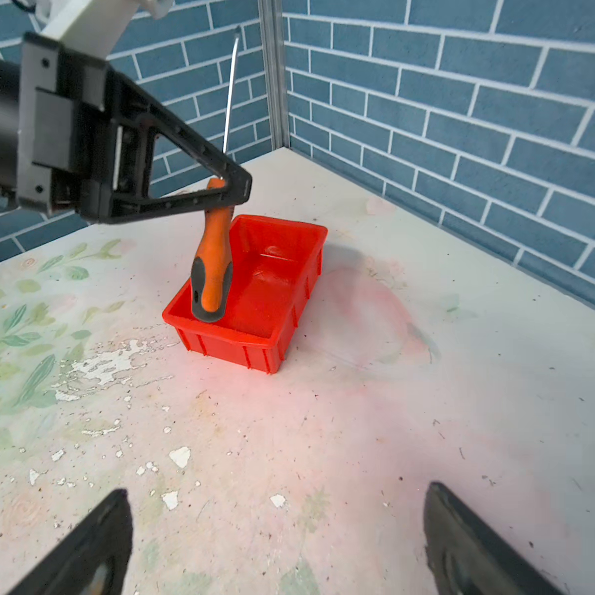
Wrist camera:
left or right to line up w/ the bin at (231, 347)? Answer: left
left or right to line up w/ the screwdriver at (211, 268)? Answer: left
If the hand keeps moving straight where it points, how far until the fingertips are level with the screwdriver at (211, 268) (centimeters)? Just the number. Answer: 14.0
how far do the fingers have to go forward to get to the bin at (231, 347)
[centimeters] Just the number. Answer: 24.5
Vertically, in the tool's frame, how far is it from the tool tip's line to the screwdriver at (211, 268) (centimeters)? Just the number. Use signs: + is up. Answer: 1.3
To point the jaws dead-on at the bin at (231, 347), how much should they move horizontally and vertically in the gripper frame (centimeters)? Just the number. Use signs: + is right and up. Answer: [-3.9, -11.2]
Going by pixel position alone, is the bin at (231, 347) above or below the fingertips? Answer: above
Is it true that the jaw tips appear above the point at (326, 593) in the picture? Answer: yes
